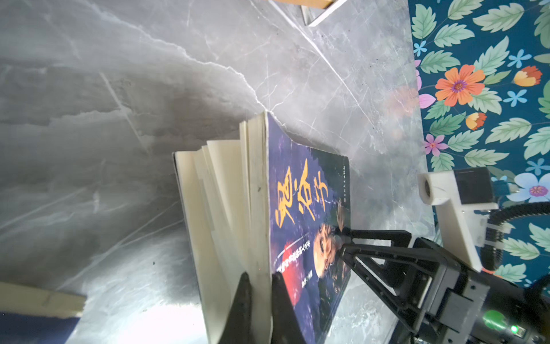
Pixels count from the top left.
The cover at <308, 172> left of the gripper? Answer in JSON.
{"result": false}
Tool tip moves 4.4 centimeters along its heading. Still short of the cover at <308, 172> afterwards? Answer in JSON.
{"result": true}
